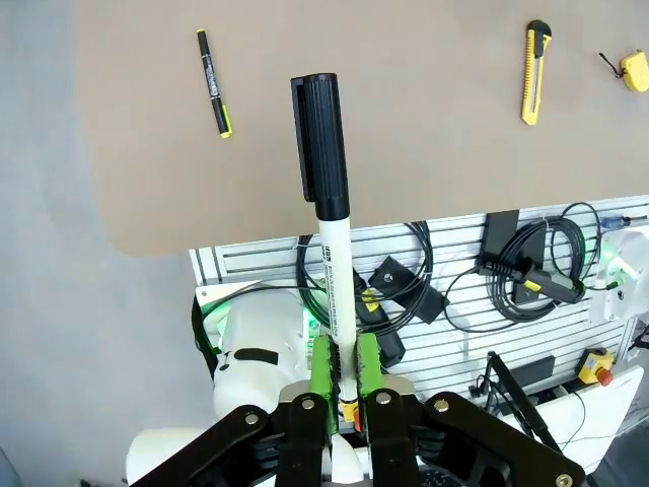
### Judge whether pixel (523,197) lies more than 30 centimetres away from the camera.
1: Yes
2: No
1

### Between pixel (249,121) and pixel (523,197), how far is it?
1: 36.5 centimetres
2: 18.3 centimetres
1

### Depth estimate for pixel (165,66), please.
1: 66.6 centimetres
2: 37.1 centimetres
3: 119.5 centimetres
2

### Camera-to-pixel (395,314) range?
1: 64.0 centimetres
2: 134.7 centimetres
1

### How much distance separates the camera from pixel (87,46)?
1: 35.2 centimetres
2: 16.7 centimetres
1

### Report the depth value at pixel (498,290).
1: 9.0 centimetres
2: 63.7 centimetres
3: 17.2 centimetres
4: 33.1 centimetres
2

